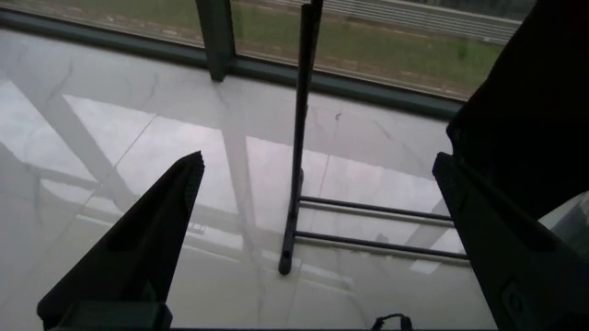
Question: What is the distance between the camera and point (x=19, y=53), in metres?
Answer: about 1.48 m

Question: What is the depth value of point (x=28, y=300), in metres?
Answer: about 0.84 m

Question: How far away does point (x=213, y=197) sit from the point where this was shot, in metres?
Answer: about 1.08 m

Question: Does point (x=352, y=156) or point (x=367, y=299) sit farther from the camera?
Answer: point (x=352, y=156)

